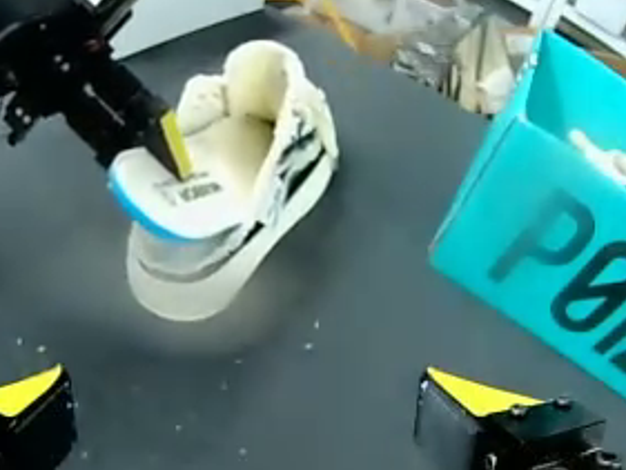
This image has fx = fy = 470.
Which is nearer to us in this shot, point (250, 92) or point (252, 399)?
point (252, 399)

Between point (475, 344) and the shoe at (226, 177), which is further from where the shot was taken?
point (475, 344)

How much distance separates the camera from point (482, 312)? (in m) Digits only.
0.373

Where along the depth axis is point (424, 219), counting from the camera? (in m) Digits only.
0.430

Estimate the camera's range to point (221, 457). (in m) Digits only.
0.252

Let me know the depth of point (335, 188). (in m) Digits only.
0.429

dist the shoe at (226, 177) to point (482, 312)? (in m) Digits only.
0.235

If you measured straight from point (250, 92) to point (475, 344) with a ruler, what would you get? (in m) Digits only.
0.258

